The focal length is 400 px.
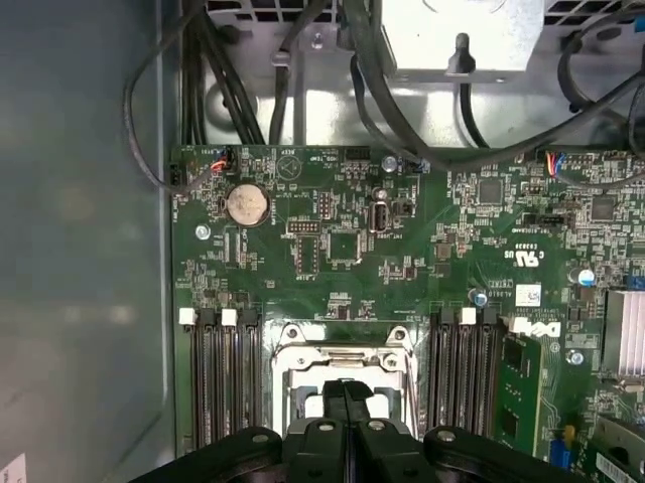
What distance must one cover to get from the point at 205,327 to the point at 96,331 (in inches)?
2.33

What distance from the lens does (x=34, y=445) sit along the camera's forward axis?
0.11 meters

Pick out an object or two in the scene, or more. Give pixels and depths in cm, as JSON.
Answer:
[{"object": "green motherboard", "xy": [332, 242], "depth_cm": 20.5}]

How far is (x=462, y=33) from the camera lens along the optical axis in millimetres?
118

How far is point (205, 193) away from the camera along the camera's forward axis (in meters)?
0.20

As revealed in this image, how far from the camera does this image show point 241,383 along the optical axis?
209 millimetres

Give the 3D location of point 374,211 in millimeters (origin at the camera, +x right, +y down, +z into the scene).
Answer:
(26, -16, 192)

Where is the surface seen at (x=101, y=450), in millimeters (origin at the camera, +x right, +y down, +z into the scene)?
(-82, 76, 148)

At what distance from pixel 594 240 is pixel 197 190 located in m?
0.20

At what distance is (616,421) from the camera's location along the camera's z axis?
182 millimetres

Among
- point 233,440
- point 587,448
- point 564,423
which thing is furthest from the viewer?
point 564,423

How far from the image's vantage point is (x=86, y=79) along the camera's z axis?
13.5 centimetres

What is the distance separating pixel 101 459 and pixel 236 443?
0.260ft

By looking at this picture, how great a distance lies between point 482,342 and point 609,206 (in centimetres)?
9.5

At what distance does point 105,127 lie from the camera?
0.484 ft

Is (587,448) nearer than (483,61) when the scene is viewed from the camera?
No

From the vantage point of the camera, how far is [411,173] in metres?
0.20

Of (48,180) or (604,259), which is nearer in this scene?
(48,180)
